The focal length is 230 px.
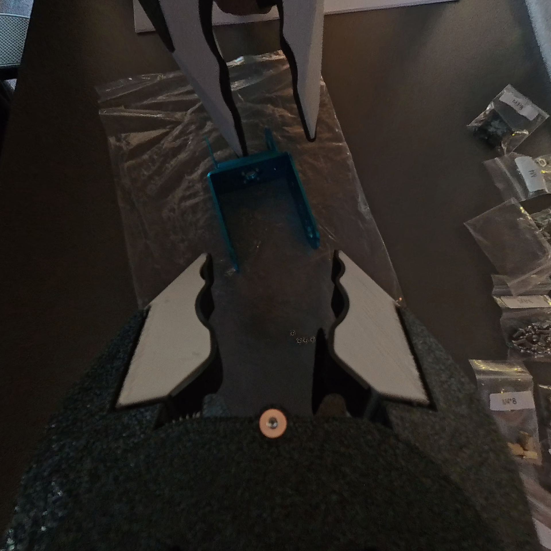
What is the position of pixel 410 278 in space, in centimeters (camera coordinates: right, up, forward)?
(9.6, -0.2, 16.4)

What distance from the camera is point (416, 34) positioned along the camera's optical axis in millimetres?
200

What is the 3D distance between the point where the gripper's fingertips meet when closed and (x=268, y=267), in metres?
0.015

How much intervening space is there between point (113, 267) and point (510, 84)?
346mm

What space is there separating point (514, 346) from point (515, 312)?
23mm

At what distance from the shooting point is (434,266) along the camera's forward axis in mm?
166

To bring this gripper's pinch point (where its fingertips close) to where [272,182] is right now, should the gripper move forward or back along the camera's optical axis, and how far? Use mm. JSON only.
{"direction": "forward", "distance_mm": 22}

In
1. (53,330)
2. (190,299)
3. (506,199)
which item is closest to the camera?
(190,299)

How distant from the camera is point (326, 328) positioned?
15.7 centimetres

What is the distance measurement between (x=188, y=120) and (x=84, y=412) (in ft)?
0.654

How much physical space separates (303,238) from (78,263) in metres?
0.158

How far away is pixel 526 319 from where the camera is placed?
15.9 centimetres

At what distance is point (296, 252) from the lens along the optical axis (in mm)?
165

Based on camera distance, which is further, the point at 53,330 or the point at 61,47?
the point at 61,47

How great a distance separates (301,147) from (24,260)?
0.213 m

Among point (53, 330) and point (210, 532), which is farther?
point (53, 330)

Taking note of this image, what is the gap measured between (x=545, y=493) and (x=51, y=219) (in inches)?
14.29

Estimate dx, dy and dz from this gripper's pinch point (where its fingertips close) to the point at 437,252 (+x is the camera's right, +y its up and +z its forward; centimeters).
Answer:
(11.9, 0.1, 1.5)

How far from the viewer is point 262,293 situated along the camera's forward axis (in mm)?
160

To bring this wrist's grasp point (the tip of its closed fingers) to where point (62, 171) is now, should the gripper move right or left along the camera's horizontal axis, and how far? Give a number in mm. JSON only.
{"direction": "left", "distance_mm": 157}

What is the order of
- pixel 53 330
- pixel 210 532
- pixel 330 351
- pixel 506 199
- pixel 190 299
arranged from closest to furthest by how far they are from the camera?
pixel 210 532 → pixel 330 351 → pixel 190 299 → pixel 53 330 → pixel 506 199

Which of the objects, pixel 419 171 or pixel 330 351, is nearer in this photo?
pixel 330 351

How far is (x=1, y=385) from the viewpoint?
14.5 centimetres

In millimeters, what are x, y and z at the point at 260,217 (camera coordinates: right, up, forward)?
(-11, 43, 169)

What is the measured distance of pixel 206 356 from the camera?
71mm

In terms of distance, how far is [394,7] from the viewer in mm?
204

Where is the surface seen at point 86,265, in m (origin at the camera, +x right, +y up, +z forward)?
(-0.131, 0.007, 0.160)
